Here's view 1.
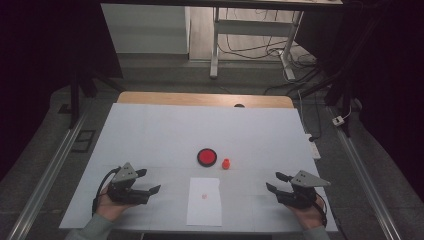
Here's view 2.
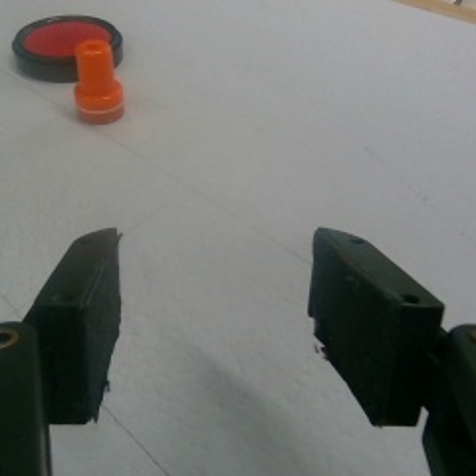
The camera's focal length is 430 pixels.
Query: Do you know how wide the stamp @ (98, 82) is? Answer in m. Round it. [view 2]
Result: 0.02 m.
